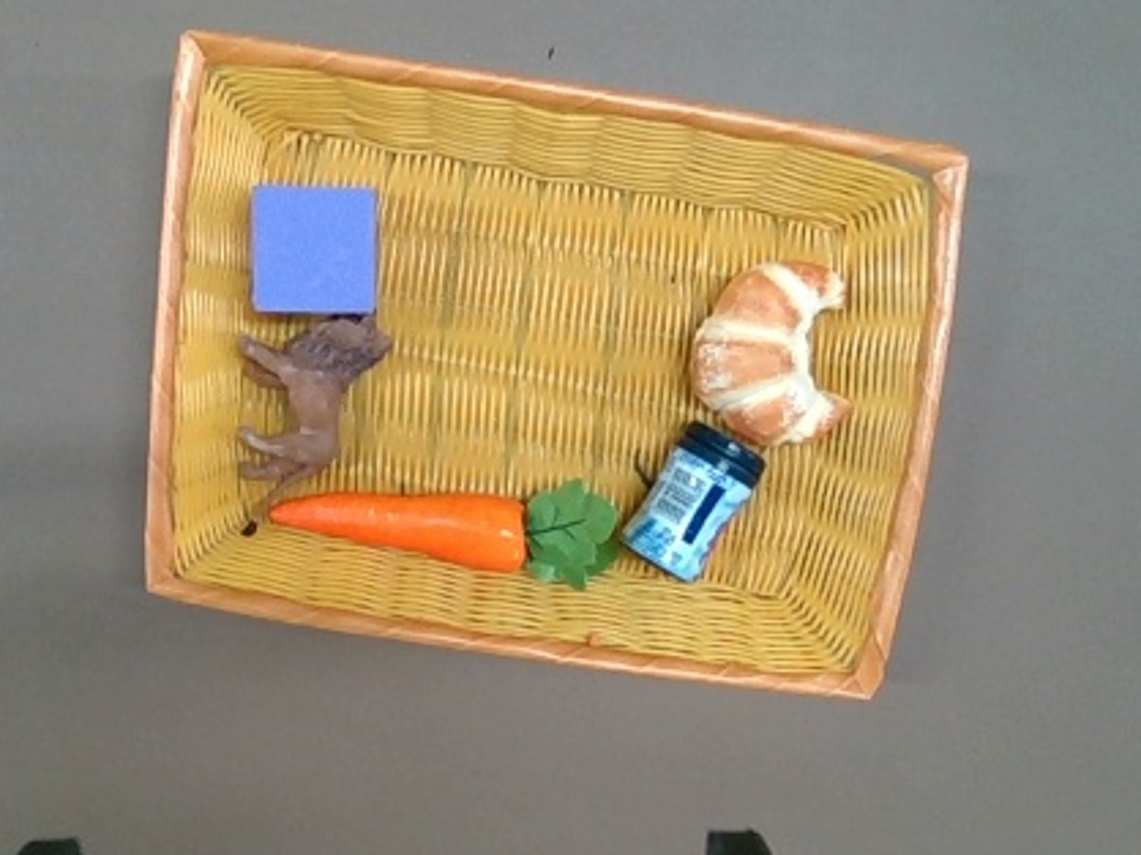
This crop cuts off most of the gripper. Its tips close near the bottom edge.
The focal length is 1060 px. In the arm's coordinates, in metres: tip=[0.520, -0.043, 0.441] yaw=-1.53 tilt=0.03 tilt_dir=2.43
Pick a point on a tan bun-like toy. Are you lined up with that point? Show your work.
Tan bun-like toy: at (752, 378)
Spot straight below the gripper: (460, 462)
Error right in the picture ~ 0.153 m
Error up in the picture ~ 0.050 m
Picture right, in the arm's axes = (cos(yaw), sin(yaw)) = (cos(-1.53), sin(-1.53)) = (0.041, -0.999)
Picture up, in the arm's axes = (-sin(yaw), cos(yaw)) = (0.999, 0.041)
Move = error right * picture right + error up * picture up = 0.153 * (0.041, -0.999) + 0.050 * (0.999, 0.041) = (0.056, -0.151) m
Goal = tip + move = (0.520, -0.043) + (0.056, -0.151) = (0.576, -0.194) m
Distance to move = sqrt(0.056**2 + (-0.151)**2) = 0.161 m
Lined up (within 0.02 m)? 0.161 >= 0.02, so no
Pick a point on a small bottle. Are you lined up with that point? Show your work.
Small bottle: at (711, 476)
Spot straight below the gripper: (460, 462)
Error right in the picture ~ 0.133 m
Error up in the picture ~ -0.002 m
Picture right, in the arm's axes = (cos(yaw), sin(yaw)) = (cos(-1.53), sin(-1.53)) = (0.041, -0.999)
Picture up, in the arm's axes = (-sin(yaw), cos(yaw)) = (0.999, 0.041)
Move = error right * picture right + error up * picture up = 0.133 * (0.041, -0.999) + (-0.002) * (0.999, 0.041) = (0.003, -0.133) m
Goal = tip + move = (0.520, -0.043) + (0.003, -0.133) = (0.523, -0.176) m
Distance to move = sqrt(0.003**2 + (-0.133)**2) = 0.133 m
Lined up (within 0.02 m)? 0.133 >= 0.02, so no
